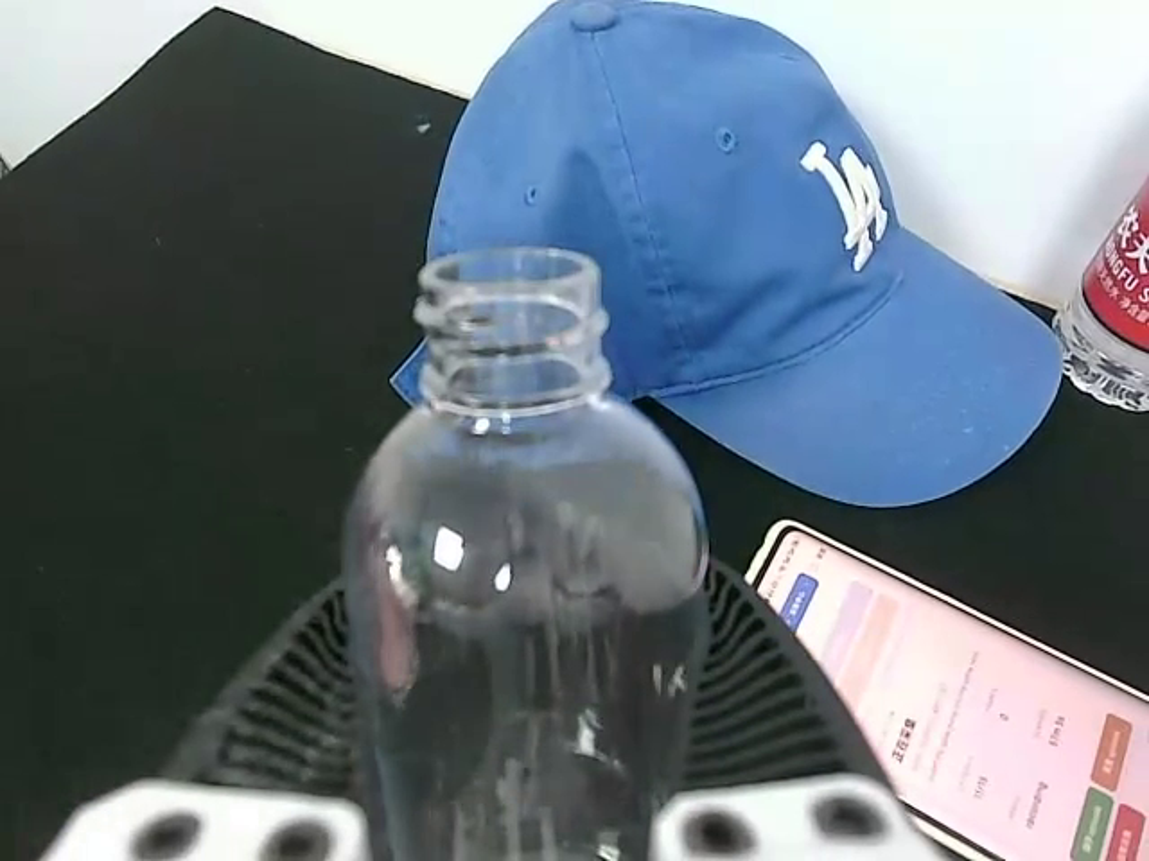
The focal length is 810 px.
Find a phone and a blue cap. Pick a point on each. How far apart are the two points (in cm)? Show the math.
Phone: at (970, 700), depth ≈ 26.0 cm
Blue cap: at (719, 269), depth ≈ 27.4 cm
Offset in the image plane ≈ 15.9 cm
Depth offset = 27.4 - 26.0 = 1.4 cm
Straight-line distance = √(offset in the image plane² + depth offset²) = √(15.9² + 1.4²) = 16.0 cm
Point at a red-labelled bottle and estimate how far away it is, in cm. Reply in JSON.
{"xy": [1113, 305], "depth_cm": 28.8}
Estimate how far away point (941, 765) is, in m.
0.251
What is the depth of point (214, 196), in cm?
38.9
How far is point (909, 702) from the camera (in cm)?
26.0
